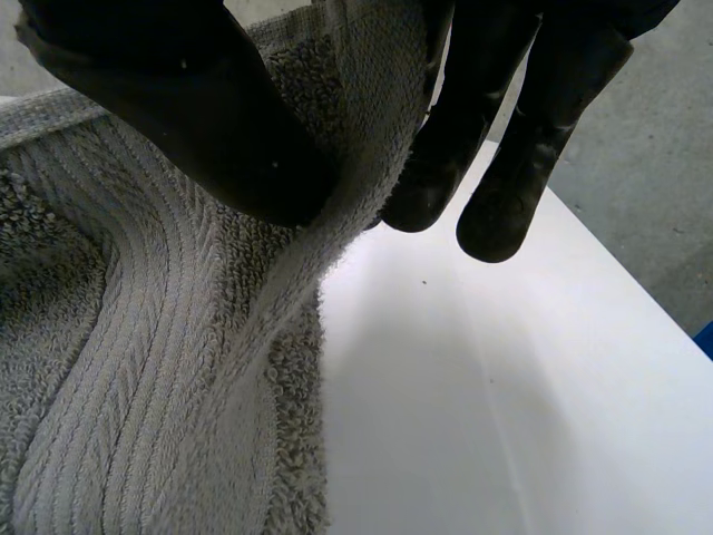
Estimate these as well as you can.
- camera-to-spot at (455, 467) distance: 15.8cm.
- distance from camera to the spot at (672, 60): 56.7cm.
- range to the spot at (371, 513): 13.9cm.
- the spot at (686, 103) or the spot at (437, 396) in front: The spot at (437, 396).
- depth reading for the spot at (518, 323): 24.1cm.
